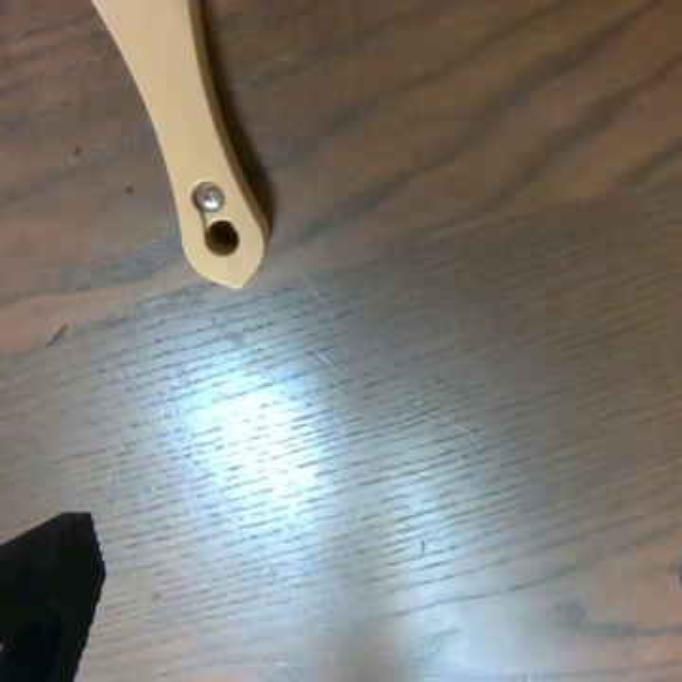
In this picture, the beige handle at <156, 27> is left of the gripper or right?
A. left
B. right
A.
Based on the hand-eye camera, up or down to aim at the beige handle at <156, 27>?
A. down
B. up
B.
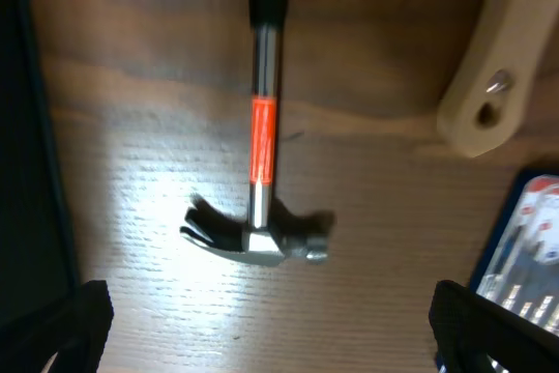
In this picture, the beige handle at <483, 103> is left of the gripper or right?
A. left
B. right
B.
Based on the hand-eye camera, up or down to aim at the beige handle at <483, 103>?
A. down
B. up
B.
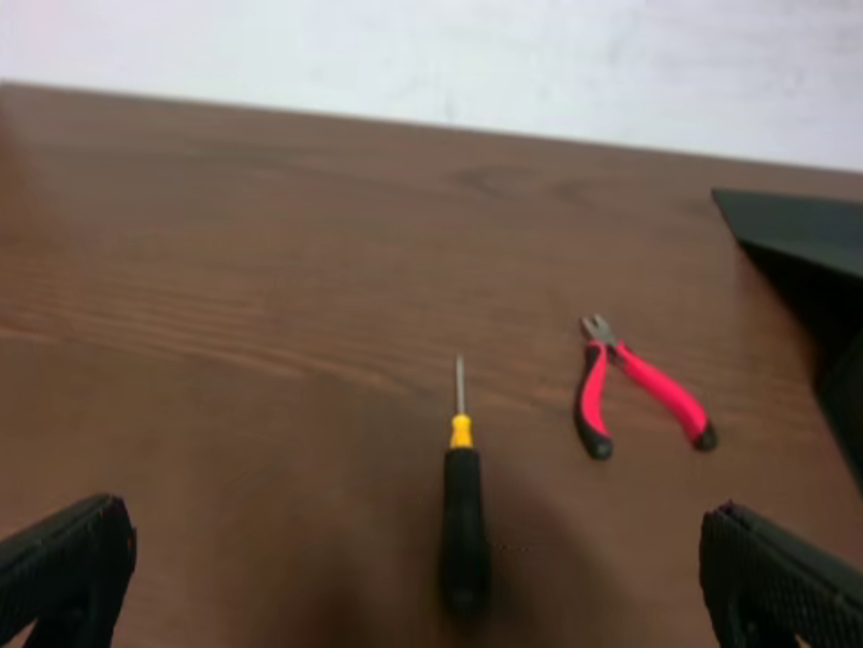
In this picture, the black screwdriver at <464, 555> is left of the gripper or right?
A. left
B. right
B.
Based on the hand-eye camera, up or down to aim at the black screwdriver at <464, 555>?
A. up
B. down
B.
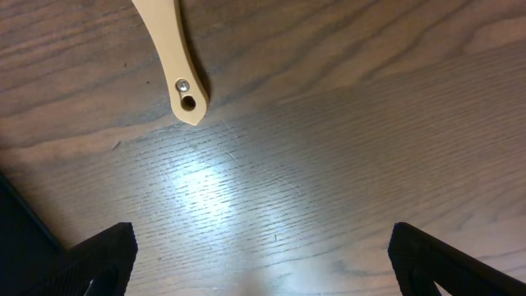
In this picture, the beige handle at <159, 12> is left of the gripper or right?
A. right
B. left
B.
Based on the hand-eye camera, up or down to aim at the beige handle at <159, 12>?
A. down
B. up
B.
